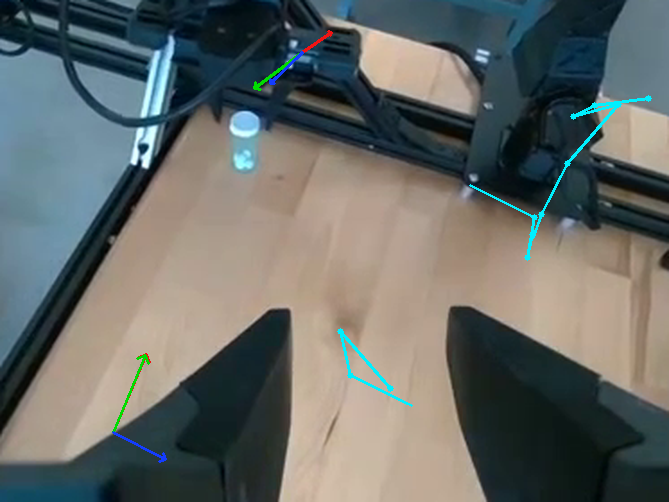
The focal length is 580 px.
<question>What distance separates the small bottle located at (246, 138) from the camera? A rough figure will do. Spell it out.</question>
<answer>five hundred forty millimetres</answer>
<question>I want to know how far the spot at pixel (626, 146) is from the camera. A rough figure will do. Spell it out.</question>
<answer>six hundred sixty-one millimetres</answer>
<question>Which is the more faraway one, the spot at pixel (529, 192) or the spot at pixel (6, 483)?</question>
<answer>the spot at pixel (529, 192)</answer>
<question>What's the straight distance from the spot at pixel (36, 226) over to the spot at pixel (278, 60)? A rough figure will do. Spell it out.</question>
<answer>one thousand two hundred seventy-six millimetres</answer>
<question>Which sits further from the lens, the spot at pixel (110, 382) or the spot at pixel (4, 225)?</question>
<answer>the spot at pixel (4, 225)</answer>
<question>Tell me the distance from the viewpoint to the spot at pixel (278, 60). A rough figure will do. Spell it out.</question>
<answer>four hundred forty millimetres</answer>
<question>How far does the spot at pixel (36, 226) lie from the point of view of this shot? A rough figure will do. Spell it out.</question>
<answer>one thousand four hundred seventy-eight millimetres</answer>
